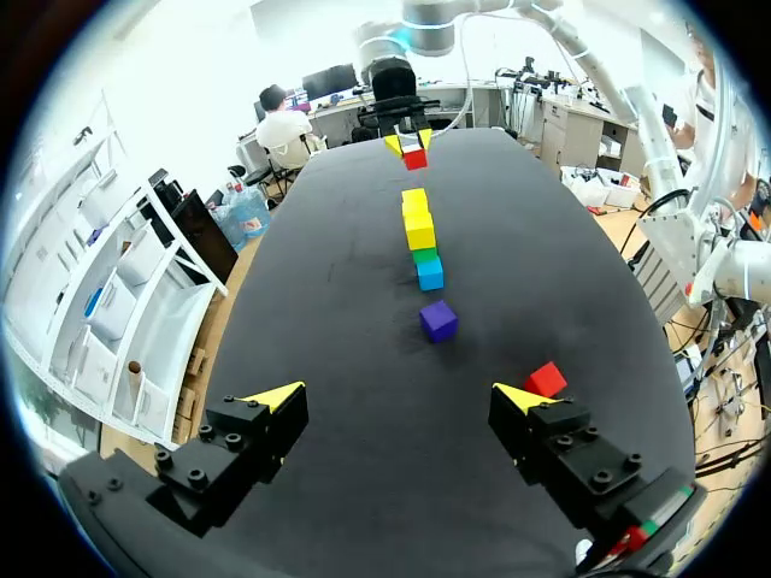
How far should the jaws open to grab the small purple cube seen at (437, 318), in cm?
3.6 centimetres
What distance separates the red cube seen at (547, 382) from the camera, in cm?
20.3 centimetres
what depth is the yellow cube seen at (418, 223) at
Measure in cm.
27.7 centimetres
